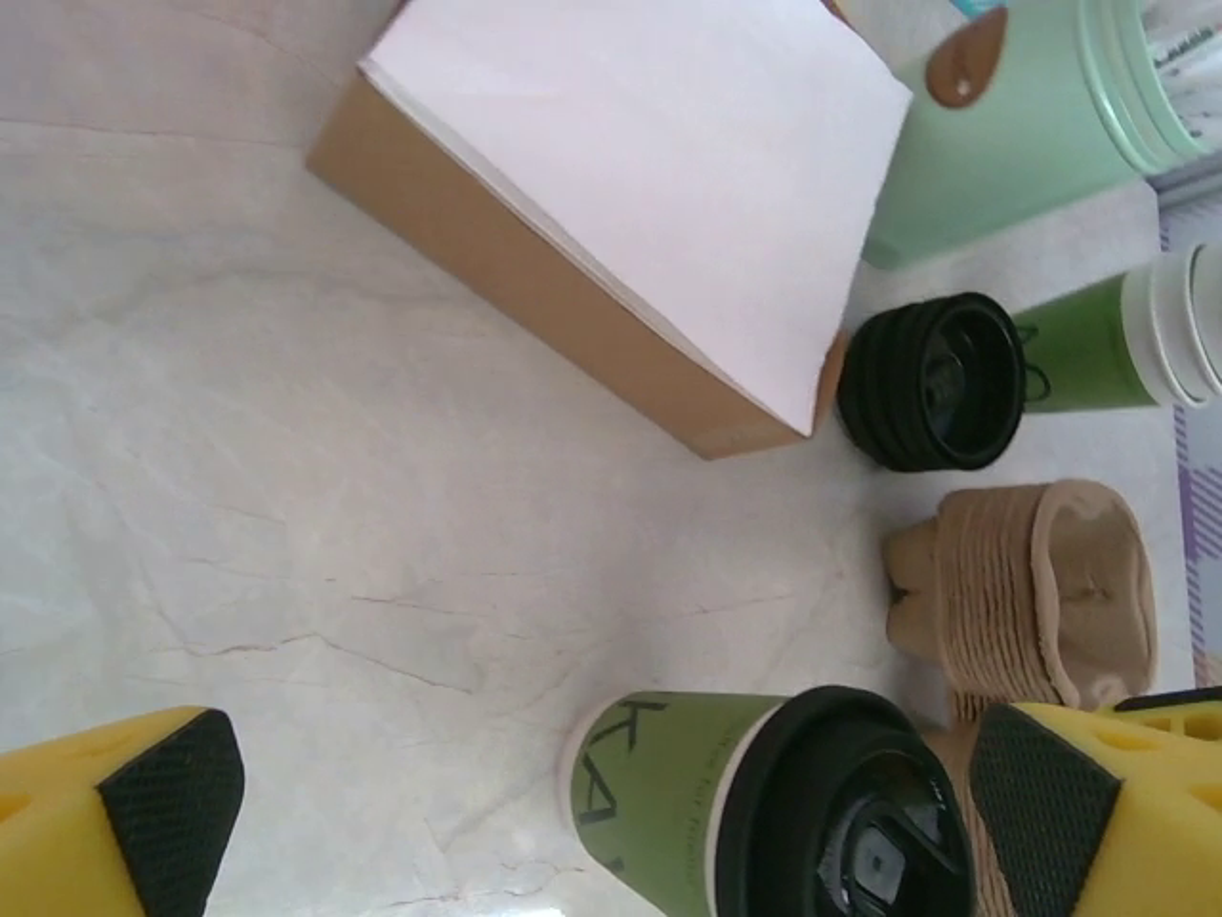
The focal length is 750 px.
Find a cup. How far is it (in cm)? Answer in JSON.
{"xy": [697, 803], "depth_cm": 20.5}
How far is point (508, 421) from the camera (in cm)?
28.7
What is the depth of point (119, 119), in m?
0.223
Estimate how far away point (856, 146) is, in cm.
33.6
